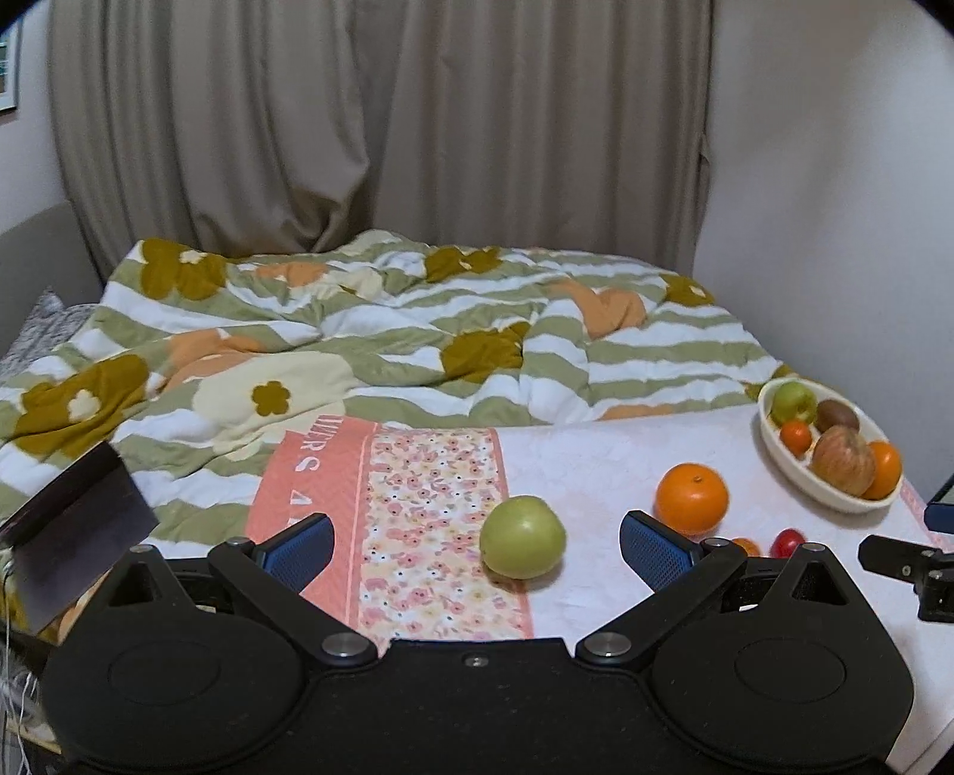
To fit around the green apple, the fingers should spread 5.5 cm.
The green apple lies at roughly 26.1 cm from the camera.
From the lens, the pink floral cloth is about 32.3 cm away.
